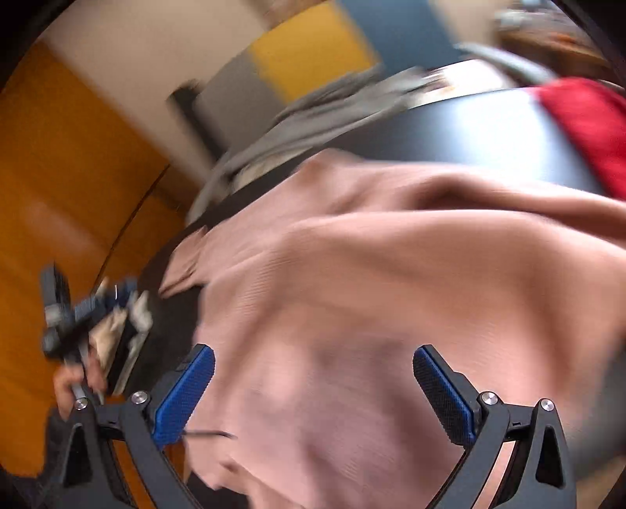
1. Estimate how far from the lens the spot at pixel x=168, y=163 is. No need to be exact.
117 cm
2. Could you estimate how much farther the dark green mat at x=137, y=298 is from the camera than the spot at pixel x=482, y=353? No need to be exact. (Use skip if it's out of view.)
skip
